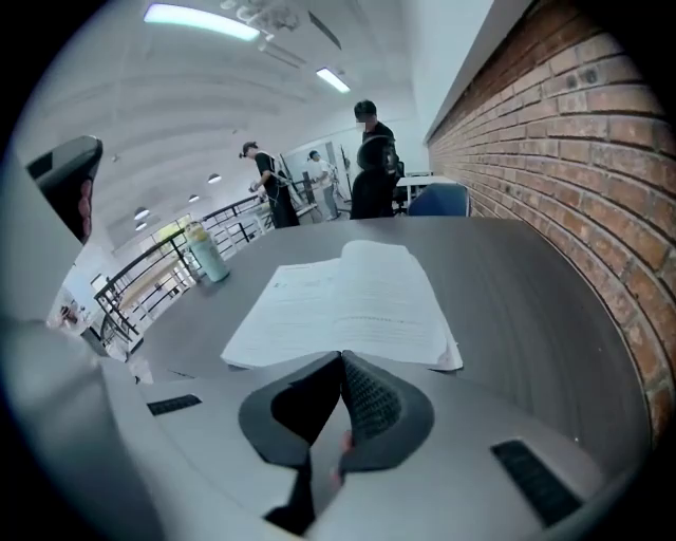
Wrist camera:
Prompt: How much more distant from the viewpoint is point (417, 162) than point (268, 179)? I need it in metres. Round it. Leave out the unit.
Response: 1.8

Prompt: nearer the camera? point (270, 182) or point (490, 288)
Response: point (490, 288)

Prompt: Does point (425, 272) or point (310, 320) sit farther from the camera?
Response: point (425, 272)

Prompt: Along the viewing direction, how far away is point (279, 207)? I need it in metres. Round it. Leave out the unit.
Response: 2.3

